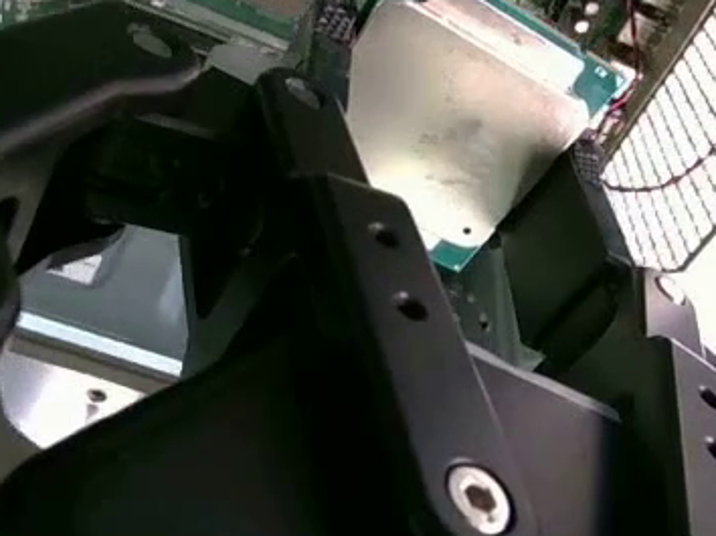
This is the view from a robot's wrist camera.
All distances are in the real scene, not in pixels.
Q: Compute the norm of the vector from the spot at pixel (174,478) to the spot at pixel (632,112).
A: That's roughly 11.7 inches.
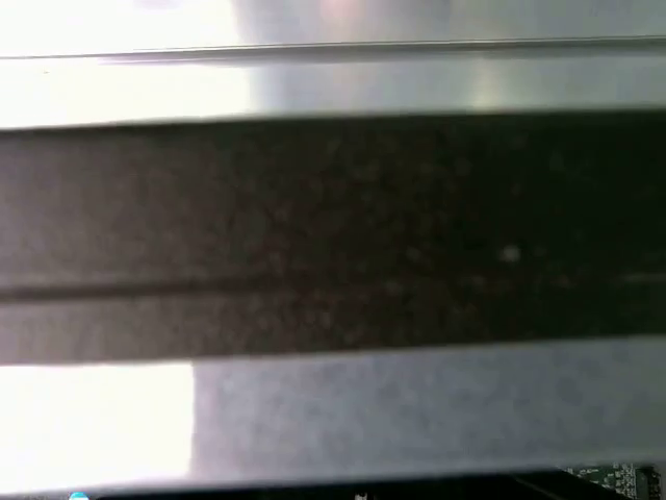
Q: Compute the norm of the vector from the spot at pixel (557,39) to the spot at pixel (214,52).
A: That's roughly 6.6 inches.
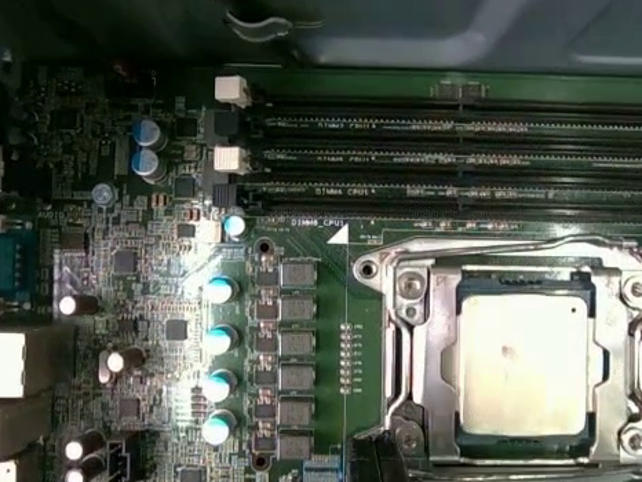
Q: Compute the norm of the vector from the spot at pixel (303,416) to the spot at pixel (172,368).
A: That's roughly 1.7 inches.
